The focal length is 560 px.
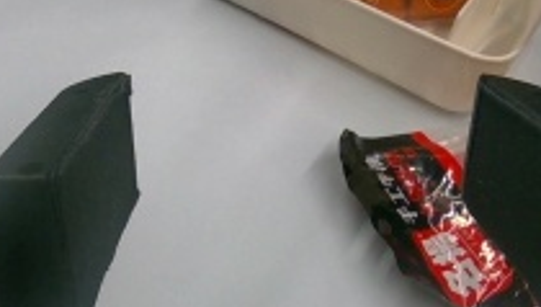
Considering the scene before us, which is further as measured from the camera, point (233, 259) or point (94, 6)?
point (94, 6)

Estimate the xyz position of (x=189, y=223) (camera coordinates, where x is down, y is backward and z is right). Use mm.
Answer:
(34, -273, -40)

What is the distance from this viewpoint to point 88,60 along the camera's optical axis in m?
0.340

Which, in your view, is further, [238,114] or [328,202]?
[238,114]

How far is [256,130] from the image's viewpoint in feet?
1.036

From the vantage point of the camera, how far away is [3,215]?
69 mm

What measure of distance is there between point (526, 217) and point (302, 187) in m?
0.205

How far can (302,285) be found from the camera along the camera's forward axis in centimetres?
25.8

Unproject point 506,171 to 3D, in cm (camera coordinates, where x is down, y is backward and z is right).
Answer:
(0.3, -9.4, 3.9)

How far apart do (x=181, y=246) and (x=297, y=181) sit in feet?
0.231

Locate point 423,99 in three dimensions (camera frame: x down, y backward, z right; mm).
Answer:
(-33, -343, 94)

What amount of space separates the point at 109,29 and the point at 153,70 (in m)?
0.049

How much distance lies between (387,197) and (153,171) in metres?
0.120

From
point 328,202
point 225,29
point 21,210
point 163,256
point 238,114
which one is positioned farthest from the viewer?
point 225,29

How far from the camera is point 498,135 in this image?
0.095 meters

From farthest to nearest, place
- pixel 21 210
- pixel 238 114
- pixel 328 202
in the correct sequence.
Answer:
pixel 238 114 → pixel 328 202 → pixel 21 210

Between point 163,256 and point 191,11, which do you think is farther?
point 191,11

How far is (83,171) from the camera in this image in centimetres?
7.5

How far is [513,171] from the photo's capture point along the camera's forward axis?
0.301ft

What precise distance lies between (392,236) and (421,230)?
0.021m

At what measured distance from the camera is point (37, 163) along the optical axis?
0.069 metres

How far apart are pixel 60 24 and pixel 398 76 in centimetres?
21.7

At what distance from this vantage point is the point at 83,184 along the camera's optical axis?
76 millimetres
